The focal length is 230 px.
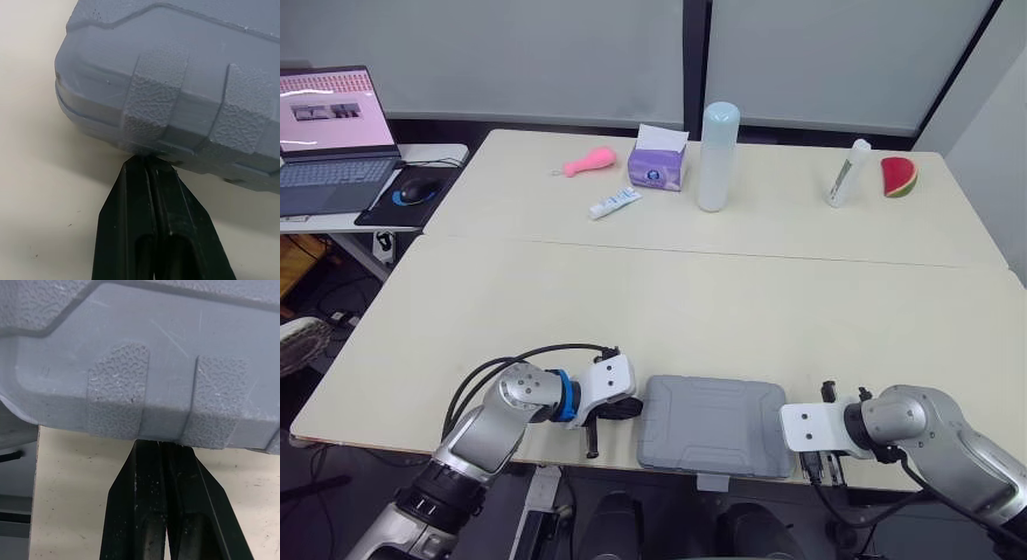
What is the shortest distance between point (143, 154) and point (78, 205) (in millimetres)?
35

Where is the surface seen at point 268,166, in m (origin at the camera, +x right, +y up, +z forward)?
(0.037, -0.008, 0.068)

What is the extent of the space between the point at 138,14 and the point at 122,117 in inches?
1.13

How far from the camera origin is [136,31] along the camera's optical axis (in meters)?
0.06

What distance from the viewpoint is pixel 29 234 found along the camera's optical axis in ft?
0.29

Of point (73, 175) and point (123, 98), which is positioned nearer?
point (123, 98)

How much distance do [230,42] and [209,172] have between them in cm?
4.4

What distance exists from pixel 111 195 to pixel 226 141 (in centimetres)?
3.5

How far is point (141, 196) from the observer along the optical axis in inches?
2.52

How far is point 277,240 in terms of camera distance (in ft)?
0.33

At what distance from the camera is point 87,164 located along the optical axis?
3.83 inches

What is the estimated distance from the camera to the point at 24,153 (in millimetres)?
95

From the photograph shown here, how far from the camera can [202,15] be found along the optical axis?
0.216 feet

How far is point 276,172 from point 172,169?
0.03 m

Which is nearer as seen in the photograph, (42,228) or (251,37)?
(251,37)

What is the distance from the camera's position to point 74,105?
0.07 meters

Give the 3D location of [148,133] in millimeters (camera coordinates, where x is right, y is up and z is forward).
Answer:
(3, 2, 66)

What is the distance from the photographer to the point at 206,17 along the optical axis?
0.215ft

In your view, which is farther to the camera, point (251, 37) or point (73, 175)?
point (73, 175)

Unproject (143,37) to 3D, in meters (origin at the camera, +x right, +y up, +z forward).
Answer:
(0.001, 0.028, 0.062)

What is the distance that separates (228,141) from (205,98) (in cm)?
1.3
